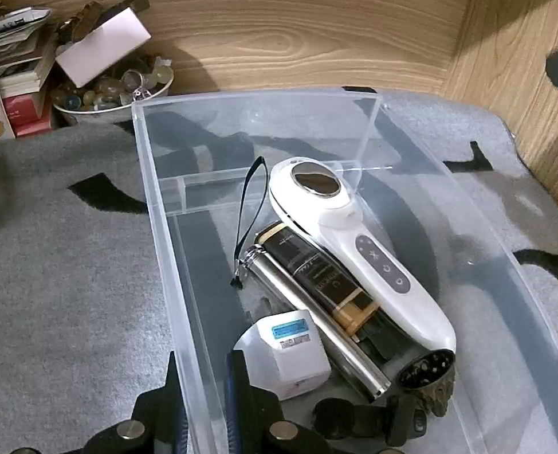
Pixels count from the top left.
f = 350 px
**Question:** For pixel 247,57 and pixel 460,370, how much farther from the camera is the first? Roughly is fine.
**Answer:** 18 centimetres

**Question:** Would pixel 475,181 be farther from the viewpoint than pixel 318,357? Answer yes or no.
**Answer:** Yes

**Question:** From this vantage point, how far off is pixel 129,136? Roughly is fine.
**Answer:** 24 centimetres

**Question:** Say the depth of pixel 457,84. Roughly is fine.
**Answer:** 45 centimetres

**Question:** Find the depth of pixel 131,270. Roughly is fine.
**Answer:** 18 centimetres

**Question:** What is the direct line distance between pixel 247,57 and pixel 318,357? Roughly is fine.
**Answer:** 33 centimetres

